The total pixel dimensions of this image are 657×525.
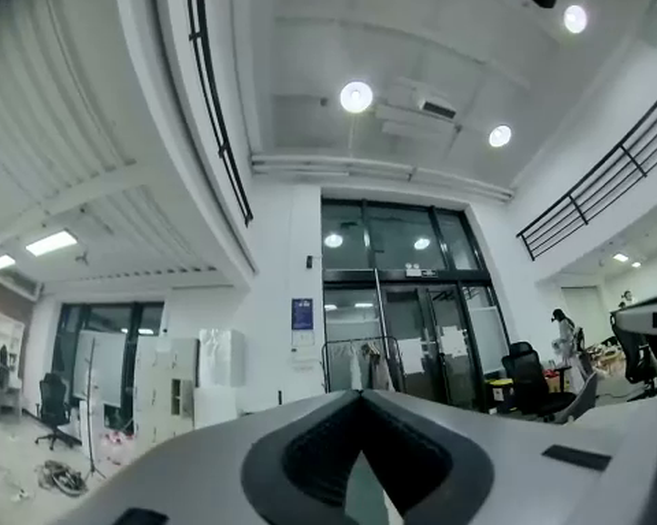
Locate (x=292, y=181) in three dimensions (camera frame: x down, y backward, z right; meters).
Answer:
(-1.616, -4.056, -0.732)

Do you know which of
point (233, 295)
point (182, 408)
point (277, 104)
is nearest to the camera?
point (182, 408)

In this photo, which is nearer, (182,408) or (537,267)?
(182,408)

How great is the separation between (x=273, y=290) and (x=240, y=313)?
0.552 m

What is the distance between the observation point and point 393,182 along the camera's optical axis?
419.4cm

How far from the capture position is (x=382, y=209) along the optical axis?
4302 mm

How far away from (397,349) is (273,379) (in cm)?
178.9

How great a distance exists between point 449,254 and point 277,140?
4.428 metres

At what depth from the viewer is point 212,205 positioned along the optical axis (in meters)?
1.795

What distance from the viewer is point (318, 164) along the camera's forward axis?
3.855 m

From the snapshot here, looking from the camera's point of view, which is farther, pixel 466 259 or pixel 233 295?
pixel 466 259

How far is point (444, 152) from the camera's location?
13.914ft

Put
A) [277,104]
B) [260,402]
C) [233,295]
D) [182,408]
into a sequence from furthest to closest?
1. [277,104]
2. [233,295]
3. [260,402]
4. [182,408]

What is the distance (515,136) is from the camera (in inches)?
134.99

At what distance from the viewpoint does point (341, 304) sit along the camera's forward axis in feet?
10.341

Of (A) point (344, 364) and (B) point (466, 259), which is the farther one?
(B) point (466, 259)

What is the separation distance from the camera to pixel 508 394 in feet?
6.690

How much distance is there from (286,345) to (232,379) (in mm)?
789

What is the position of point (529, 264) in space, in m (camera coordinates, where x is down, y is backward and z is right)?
(-0.104, -3.478, 4.568)

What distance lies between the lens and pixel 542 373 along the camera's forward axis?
1324 millimetres

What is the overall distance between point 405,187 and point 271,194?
106.78 inches

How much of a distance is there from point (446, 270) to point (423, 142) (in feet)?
9.677

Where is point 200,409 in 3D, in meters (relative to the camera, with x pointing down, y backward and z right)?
(1.465, -1.689, -1.394)
